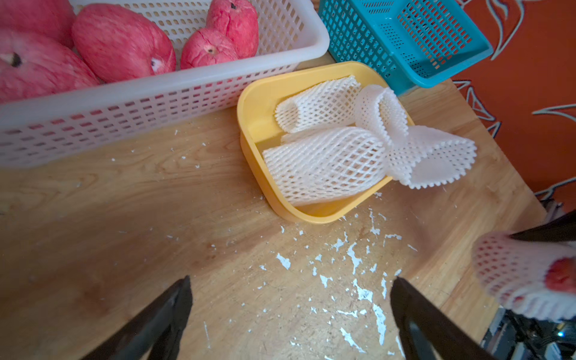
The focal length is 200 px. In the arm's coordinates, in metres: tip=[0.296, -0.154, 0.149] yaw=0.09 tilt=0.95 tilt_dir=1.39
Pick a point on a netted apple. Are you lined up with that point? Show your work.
Netted apple: at (514, 274)
Spot straight below the gripper: (247, 280)
Gap right in the image ≈ 0.235 m
Gap up in the image ≈ 0.004 m
Image right, in the arm's axes = (cos(yaw), sin(yaw)) = (cos(0.09), sin(0.09)) = (0.996, 0.090)
Image up, in the arm's axes = (-sin(yaw), cos(yaw)) = (-0.090, 0.996)
Move = gap right · image right + gap up · image up = 0.235 · (0.996, 0.090) + 0.004 · (-0.090, 0.996) = (0.234, 0.025) m
New position = tip + move = (0.296, -0.154) + (0.234, 0.025) = (0.530, -0.129) m
Distance to move = √(0.234² + 0.025²) = 0.235 m
Lined up (within 0.02 m)? 0.235 ≥ 0.02, so no
